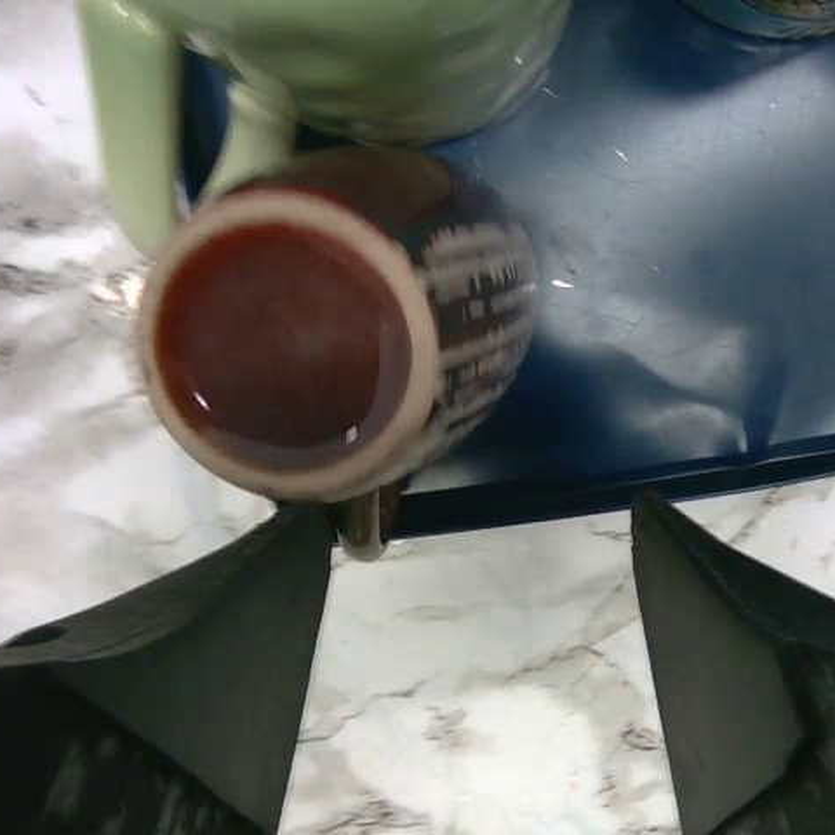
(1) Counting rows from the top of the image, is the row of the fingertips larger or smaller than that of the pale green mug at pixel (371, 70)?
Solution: The row number is larger for the fingertips.
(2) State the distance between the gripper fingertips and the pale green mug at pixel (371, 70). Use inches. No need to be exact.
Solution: Roughly 3 inches.
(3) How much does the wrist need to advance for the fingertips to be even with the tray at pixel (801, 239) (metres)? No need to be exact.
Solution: 0.06 metres in the pointing direction.
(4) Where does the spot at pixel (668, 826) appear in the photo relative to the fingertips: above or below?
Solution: In the photo, the spot at pixel (668, 826) is below the fingertips.
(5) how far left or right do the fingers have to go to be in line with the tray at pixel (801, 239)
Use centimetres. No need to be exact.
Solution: Approximately 8 centimetres right.
